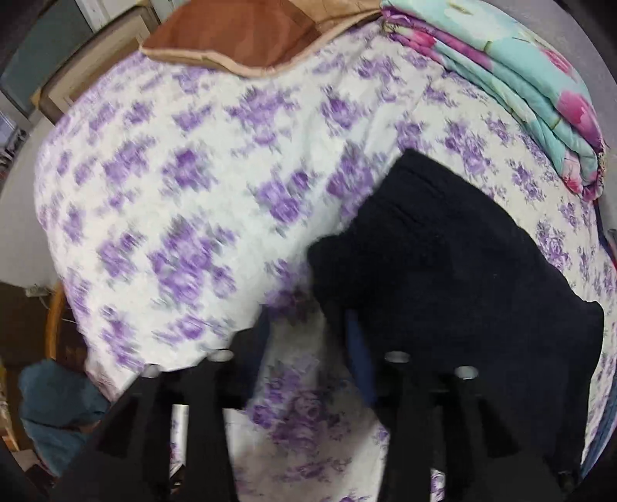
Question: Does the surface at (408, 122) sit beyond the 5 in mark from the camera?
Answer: Yes

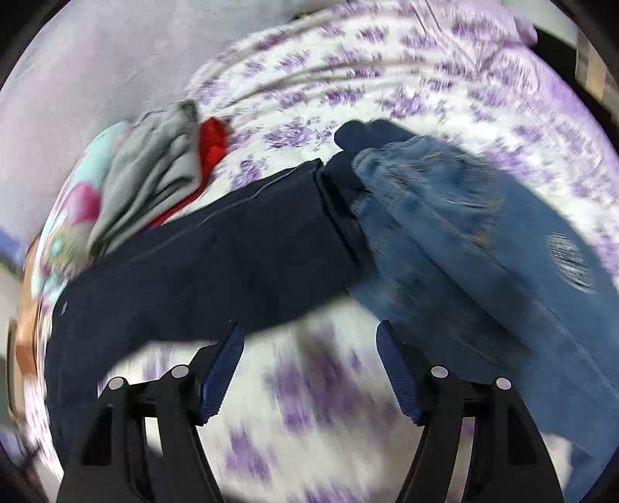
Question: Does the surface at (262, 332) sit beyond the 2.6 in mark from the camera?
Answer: Yes

